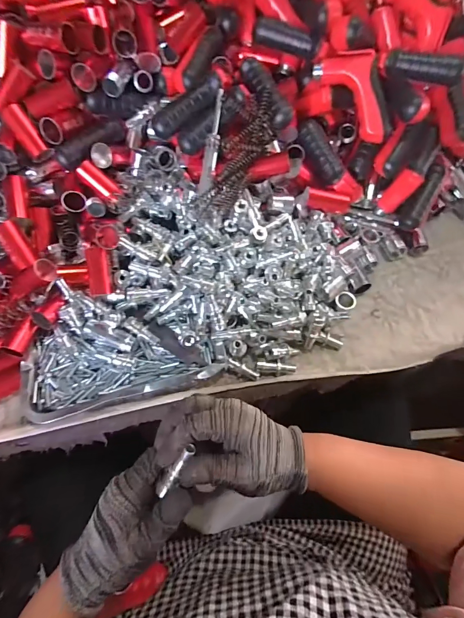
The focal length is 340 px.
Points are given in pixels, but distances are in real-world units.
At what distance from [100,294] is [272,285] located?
227 millimetres

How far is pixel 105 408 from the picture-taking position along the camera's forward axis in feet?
1.434

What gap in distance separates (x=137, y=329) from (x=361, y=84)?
45.1 centimetres

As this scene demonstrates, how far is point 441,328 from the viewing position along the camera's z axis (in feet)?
1.604

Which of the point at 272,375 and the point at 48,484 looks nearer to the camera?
the point at 272,375

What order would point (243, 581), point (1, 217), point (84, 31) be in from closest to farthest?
point (243, 581)
point (84, 31)
point (1, 217)

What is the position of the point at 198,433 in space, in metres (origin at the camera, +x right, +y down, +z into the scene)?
(-0.028, 0.105, 0.288)

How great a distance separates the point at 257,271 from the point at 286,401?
603mm

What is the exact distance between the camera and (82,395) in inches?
17.12

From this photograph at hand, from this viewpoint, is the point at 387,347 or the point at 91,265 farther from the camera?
the point at 387,347

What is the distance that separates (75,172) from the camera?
448mm

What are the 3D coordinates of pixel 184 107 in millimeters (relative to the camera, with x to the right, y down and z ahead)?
(-61, -258, 435)

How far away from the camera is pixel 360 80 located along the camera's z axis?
46.6 cm

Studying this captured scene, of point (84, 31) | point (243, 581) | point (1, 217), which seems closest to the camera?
point (243, 581)

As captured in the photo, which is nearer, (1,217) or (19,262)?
(19,262)

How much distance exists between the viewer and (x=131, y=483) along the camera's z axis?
29.3 cm

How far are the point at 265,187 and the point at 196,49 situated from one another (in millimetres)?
205

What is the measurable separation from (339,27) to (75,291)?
50.0 cm

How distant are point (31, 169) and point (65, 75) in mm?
128

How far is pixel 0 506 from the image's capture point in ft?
1.698

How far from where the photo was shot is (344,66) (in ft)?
1.539

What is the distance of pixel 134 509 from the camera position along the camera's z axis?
0.286 m

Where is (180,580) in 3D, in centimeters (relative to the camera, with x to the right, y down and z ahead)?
(-4.9, 26.0, 32.6)
